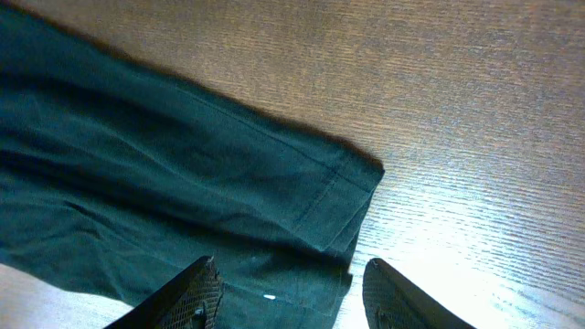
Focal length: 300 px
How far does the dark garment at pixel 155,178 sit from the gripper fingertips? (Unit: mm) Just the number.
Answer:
146
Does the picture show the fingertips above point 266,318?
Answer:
yes
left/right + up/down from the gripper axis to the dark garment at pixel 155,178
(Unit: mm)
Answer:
left 94, then down 24
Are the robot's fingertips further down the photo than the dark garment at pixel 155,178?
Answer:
yes
